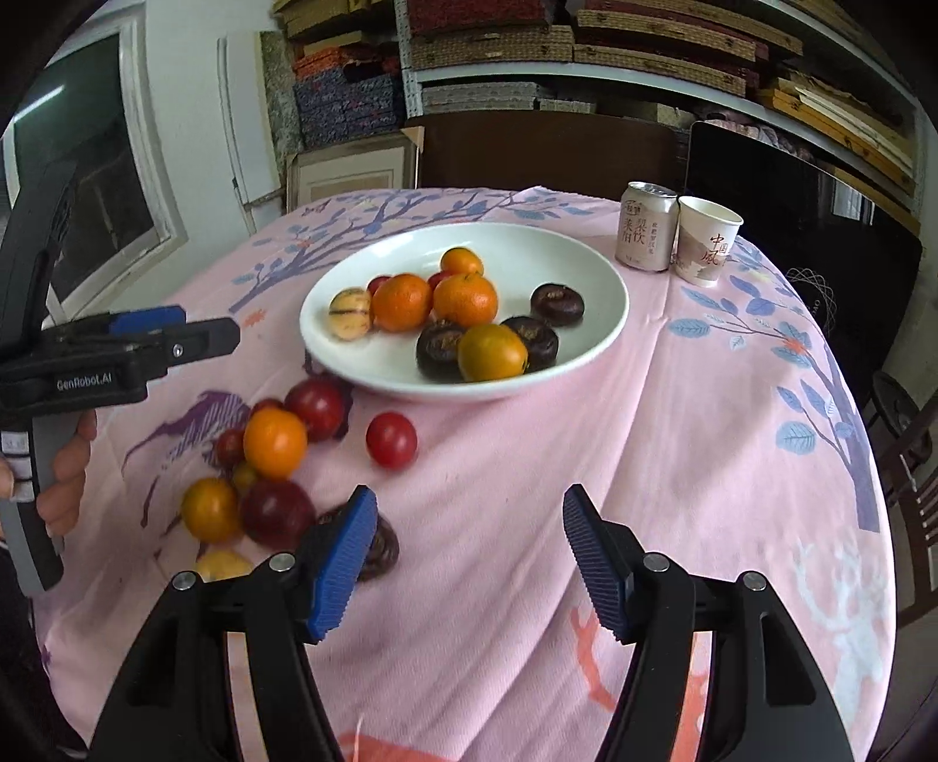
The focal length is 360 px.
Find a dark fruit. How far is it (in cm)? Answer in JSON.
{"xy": [558, 305], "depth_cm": 25.0}
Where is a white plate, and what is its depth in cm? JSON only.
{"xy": [522, 258], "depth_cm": 33.5}
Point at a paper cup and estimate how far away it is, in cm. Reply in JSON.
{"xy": [708, 228], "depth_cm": 26.3}
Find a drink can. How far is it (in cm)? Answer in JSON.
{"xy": [649, 207], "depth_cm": 28.8}
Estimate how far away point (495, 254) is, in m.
0.34
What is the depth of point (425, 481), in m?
0.19
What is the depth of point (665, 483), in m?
0.17
